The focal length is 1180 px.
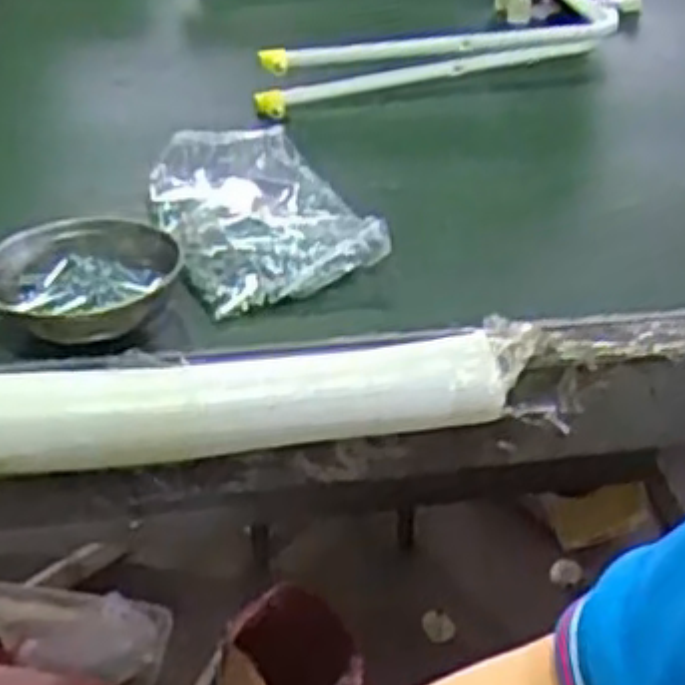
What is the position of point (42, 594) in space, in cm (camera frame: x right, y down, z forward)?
(-45.1, 38.4, 184.0)

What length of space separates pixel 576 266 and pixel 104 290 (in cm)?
44.7

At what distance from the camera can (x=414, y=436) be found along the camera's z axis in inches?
37.62

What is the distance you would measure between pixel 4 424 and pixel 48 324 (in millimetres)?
95

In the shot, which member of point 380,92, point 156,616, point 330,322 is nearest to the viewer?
point 330,322

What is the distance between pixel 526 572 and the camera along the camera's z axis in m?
1.962

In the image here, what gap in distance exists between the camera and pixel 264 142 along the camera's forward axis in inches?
49.10

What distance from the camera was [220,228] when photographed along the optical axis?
1.084 meters

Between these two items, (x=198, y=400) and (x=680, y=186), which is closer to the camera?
(x=198, y=400)

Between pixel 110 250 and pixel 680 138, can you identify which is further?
pixel 680 138

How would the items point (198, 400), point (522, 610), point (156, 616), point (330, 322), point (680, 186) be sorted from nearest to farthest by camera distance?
1. point (198, 400)
2. point (330, 322)
3. point (680, 186)
4. point (156, 616)
5. point (522, 610)

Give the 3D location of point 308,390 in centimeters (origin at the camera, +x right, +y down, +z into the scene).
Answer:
(-2.5, 3.7, 90.8)

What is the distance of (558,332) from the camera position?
0.971 m

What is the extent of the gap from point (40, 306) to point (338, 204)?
31.9cm

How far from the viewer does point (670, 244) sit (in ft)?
3.853

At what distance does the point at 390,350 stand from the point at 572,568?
3.677 feet

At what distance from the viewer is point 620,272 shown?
114.3 centimetres

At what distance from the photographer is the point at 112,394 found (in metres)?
0.896

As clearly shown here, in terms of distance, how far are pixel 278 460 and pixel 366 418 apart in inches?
3.20

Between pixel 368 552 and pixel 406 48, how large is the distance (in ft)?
2.814

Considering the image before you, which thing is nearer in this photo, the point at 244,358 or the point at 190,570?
the point at 244,358

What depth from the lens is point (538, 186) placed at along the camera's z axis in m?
1.242

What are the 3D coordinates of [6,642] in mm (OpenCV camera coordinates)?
(-495, 447, 1807)
